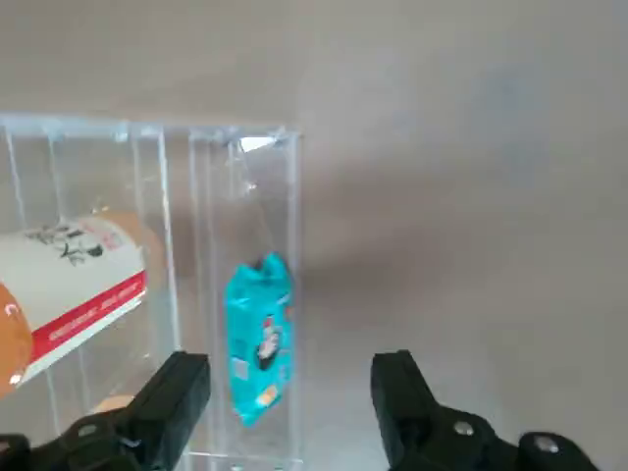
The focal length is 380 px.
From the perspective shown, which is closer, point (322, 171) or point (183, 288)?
point (322, 171)

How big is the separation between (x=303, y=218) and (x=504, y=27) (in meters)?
0.202

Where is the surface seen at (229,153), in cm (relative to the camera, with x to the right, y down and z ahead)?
(-7.0, -6.9, 30.3)

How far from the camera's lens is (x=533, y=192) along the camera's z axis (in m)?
0.292

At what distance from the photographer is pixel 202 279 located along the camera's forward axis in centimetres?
32.9

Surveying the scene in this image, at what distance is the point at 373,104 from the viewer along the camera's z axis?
0.943 feet

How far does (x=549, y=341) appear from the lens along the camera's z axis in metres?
0.317

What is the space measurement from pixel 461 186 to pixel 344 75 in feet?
0.407

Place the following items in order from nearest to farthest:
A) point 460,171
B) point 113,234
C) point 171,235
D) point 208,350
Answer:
point 113,234, point 460,171, point 171,235, point 208,350

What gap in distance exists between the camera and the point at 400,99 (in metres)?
0.285

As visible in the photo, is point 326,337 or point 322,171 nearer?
point 322,171

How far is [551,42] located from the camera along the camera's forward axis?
0.881 feet

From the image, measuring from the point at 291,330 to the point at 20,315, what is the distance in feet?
0.700

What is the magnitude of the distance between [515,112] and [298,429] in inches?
12.92

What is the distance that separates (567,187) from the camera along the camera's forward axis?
0.289 metres

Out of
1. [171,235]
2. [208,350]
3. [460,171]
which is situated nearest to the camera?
[460,171]

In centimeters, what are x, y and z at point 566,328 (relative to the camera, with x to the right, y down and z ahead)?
(20.8, 7.4, 31.4)

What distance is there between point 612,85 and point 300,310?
0.955 feet

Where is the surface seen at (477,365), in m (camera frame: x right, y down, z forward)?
(0.139, 0.109, 0.327)

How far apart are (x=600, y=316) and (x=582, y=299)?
0.070 feet

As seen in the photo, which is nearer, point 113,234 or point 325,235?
point 113,234

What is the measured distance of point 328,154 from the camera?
0.298 meters

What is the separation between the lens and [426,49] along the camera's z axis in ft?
0.906
